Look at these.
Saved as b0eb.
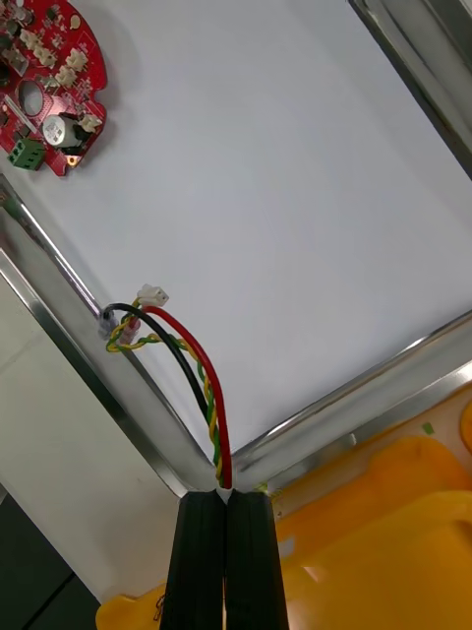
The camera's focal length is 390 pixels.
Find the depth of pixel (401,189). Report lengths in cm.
Around 20.5 centimetres
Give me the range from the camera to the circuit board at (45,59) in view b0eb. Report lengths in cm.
Around 20.8 centimetres
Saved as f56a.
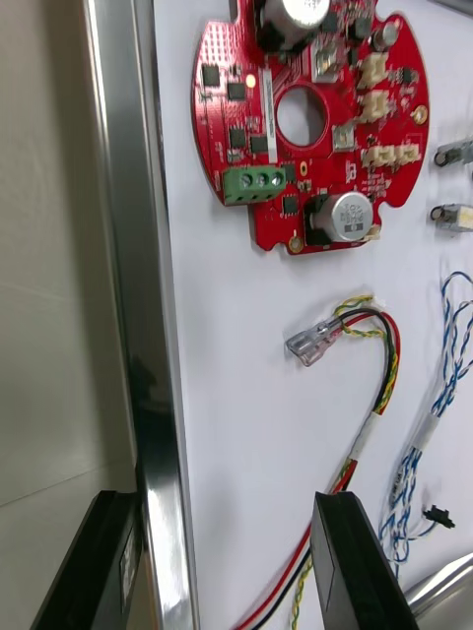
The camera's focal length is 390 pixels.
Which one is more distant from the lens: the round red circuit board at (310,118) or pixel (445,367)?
Pixel (445,367)
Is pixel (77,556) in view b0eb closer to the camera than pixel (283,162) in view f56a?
No
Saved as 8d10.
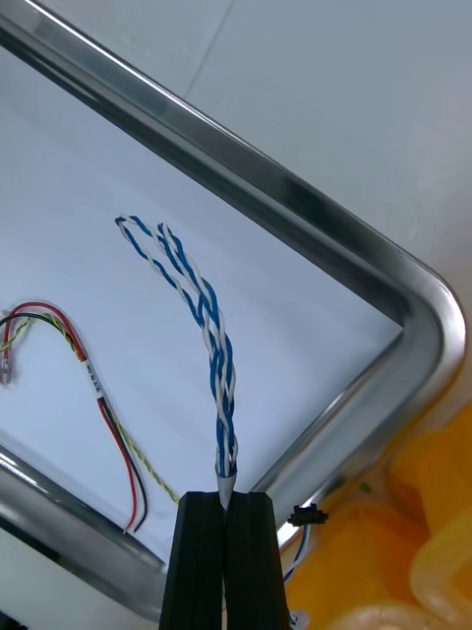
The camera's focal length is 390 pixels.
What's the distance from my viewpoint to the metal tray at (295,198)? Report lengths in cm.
Around 14.8 centimetres
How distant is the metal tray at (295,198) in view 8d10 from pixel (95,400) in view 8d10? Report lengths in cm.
Around 16.1 centimetres
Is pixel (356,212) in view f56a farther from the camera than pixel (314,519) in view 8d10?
No
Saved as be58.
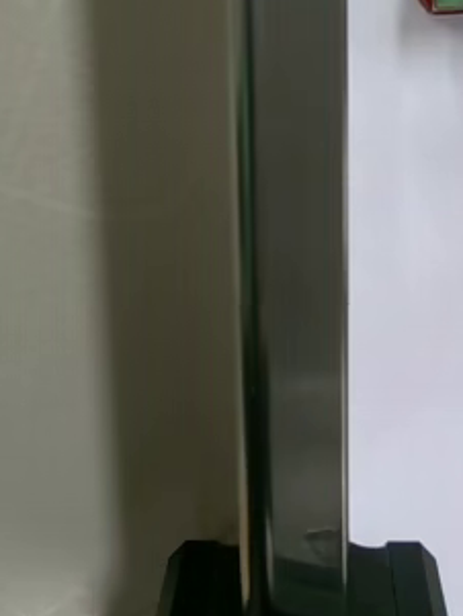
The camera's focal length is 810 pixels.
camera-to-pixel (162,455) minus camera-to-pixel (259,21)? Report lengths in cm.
Around 4.0 centimetres
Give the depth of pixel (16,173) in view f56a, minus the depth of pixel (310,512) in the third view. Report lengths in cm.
-8.9 centimetres
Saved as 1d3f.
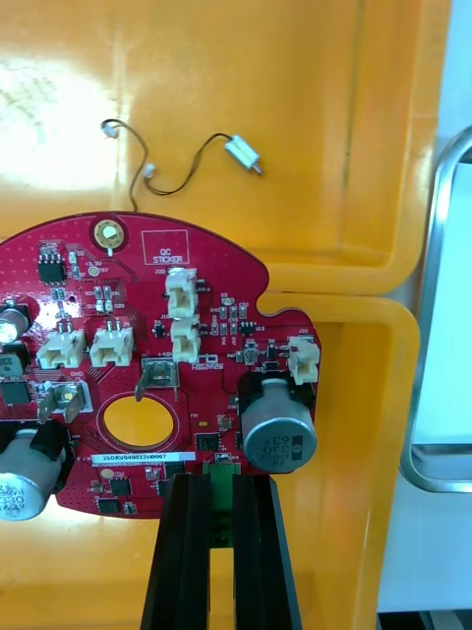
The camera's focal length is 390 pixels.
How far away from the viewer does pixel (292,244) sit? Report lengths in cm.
Around 26.7 centimetres
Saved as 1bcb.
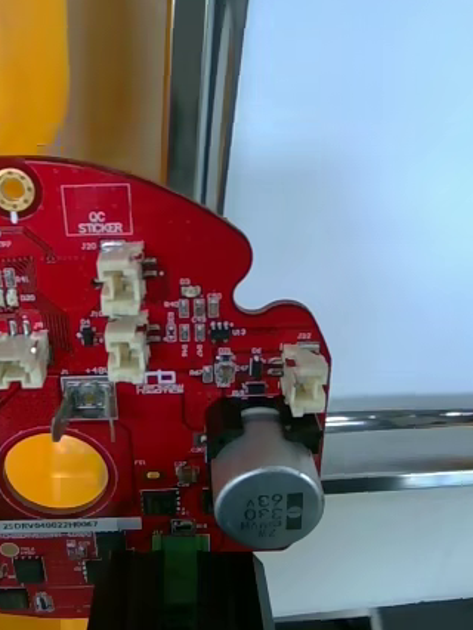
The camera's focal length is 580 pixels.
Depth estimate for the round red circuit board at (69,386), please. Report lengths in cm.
Around 9.3 centimetres
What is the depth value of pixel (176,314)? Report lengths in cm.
Around 9.1 centimetres
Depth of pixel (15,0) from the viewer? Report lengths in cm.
Around 11.6 centimetres
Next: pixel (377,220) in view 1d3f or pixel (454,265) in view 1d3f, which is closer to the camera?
Pixel (377,220) in view 1d3f
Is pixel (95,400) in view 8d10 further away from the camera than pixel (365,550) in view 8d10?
Yes
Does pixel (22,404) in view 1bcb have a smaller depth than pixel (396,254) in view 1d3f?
Yes
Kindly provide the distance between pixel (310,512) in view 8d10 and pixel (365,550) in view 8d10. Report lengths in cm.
Around 3.5 centimetres
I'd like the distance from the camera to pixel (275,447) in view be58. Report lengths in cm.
Around 8.5 centimetres
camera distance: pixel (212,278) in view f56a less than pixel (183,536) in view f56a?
No
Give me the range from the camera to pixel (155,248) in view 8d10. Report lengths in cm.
Around 19.3 centimetres
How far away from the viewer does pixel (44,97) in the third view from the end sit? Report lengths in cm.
Around 9.1 centimetres
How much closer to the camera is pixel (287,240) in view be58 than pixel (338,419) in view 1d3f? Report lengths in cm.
20.1 centimetres
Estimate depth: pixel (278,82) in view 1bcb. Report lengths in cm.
Around 20.0 centimetres
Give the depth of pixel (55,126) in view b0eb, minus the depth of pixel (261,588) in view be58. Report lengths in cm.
11.6 centimetres
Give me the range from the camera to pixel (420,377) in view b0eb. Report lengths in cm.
Around 20.1 centimetres
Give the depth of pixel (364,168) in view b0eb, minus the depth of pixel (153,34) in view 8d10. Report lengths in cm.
3.9 centimetres
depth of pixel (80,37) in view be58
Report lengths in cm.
Around 9.0 centimetres
